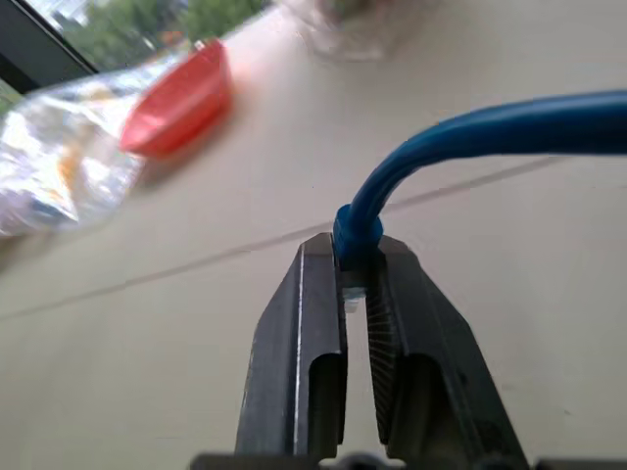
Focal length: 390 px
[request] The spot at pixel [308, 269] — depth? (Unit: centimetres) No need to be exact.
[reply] 8
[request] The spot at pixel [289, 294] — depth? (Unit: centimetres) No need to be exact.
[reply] 7
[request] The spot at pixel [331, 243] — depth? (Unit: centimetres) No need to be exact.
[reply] 8
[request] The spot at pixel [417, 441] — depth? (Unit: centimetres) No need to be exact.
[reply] 6
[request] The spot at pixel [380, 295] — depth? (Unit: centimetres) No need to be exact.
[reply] 7
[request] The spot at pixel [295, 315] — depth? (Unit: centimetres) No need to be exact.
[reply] 7
